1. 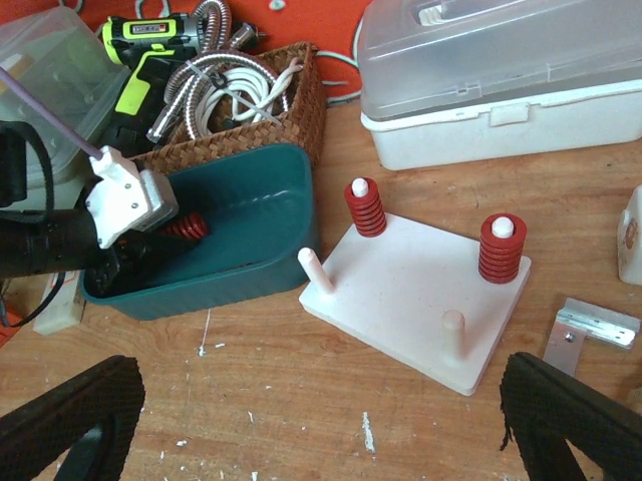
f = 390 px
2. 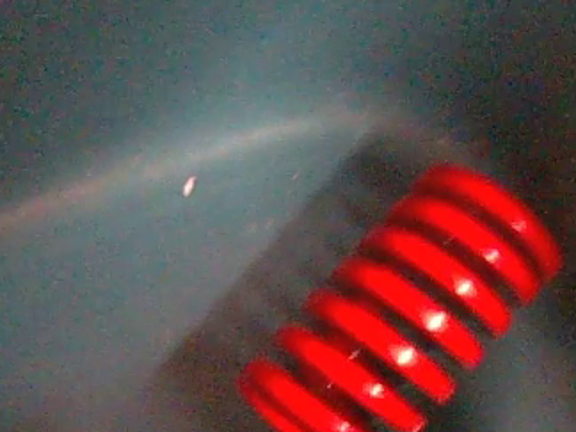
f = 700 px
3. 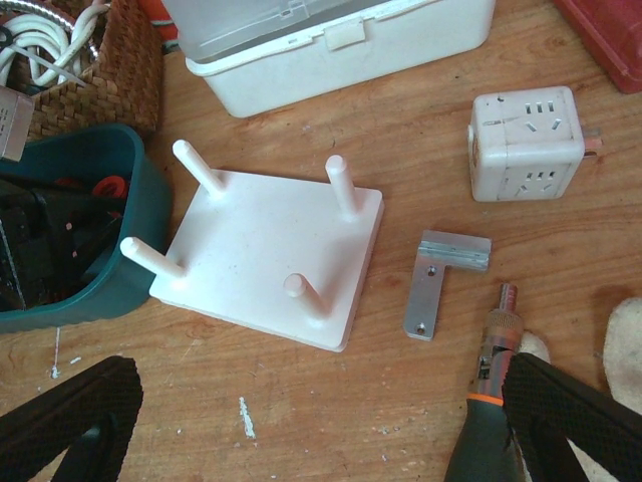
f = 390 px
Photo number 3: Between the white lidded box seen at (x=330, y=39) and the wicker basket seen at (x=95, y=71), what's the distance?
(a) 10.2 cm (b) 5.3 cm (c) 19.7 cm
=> c
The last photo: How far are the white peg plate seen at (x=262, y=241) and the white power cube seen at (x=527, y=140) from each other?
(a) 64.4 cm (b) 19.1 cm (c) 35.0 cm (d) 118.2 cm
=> b
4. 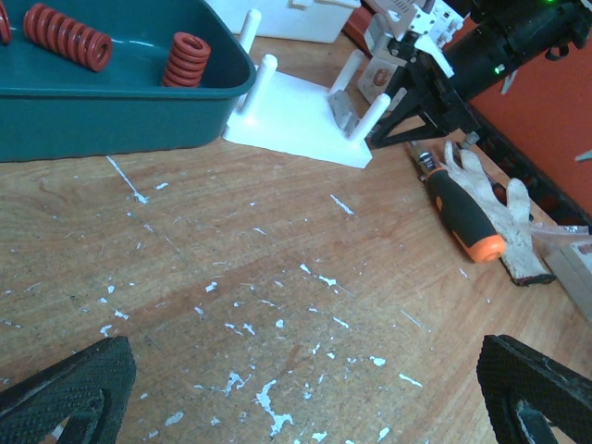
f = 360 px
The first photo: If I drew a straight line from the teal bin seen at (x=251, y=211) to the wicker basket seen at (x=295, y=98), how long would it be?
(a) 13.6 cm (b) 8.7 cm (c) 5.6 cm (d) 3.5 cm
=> a
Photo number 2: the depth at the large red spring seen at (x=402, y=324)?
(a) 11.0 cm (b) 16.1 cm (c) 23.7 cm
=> a
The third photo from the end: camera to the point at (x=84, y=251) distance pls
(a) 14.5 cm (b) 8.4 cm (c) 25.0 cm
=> a
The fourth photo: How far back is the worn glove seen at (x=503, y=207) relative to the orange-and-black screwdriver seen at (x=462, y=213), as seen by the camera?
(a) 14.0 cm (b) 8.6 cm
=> b
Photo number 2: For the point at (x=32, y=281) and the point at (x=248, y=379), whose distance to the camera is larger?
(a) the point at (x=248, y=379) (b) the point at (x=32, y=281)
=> b
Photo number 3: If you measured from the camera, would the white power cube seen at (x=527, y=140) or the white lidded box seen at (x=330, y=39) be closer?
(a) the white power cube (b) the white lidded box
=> a
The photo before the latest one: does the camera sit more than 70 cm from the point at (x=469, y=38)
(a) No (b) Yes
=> a
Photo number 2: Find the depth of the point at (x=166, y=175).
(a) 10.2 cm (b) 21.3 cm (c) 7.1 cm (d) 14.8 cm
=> d
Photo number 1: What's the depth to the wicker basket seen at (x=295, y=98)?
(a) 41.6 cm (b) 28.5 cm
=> a
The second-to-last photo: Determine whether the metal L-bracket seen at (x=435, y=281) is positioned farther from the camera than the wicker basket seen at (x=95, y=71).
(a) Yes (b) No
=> b
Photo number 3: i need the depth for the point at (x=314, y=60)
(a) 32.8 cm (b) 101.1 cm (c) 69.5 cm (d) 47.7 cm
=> a
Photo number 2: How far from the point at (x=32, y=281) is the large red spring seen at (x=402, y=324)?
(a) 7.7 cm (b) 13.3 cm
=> a
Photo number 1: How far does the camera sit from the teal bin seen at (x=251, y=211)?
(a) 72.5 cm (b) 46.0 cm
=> b
